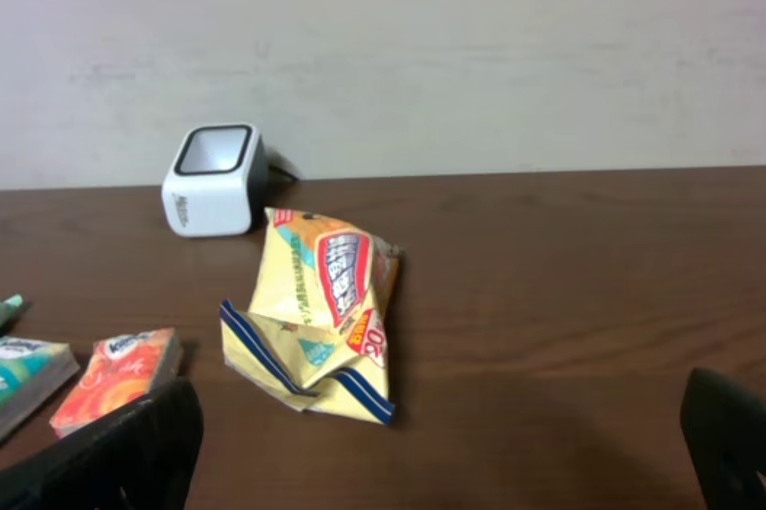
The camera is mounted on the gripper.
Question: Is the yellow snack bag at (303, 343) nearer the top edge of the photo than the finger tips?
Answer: yes

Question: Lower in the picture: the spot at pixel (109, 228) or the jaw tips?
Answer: the jaw tips

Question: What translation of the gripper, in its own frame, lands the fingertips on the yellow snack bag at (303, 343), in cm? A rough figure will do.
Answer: left: 8 / down: 10 / forward: 16

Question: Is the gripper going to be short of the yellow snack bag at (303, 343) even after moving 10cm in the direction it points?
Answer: yes

